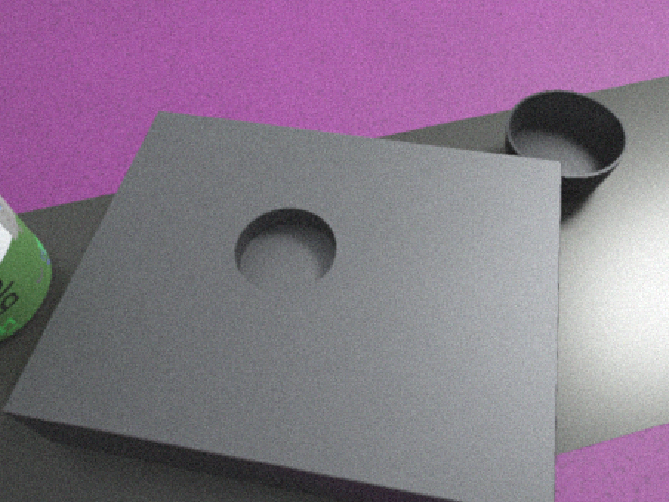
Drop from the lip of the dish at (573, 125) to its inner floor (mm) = 21 mm
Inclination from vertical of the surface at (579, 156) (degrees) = 90 deg
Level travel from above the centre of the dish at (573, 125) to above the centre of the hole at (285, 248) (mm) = 170 mm
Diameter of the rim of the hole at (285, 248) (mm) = 46 mm
